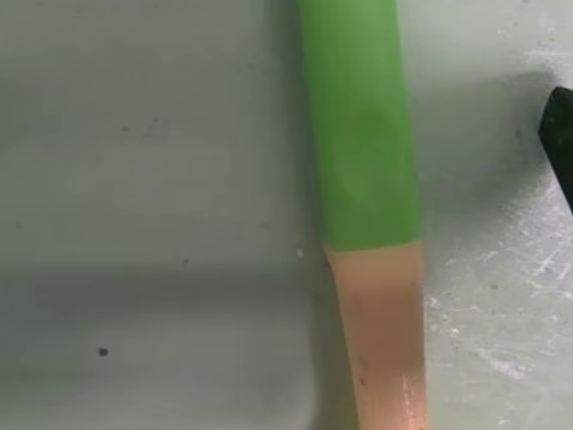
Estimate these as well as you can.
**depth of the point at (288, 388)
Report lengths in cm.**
It's 13.9 centimetres away.

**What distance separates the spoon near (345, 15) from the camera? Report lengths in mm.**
Close to 115 millimetres.

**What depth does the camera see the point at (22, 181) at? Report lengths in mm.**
Looks like 122 millimetres.

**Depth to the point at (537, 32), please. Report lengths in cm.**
Roughly 12.7 centimetres.

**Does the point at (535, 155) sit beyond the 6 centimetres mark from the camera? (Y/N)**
Y

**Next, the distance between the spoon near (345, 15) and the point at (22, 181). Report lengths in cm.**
It comes to 5.7 centimetres.

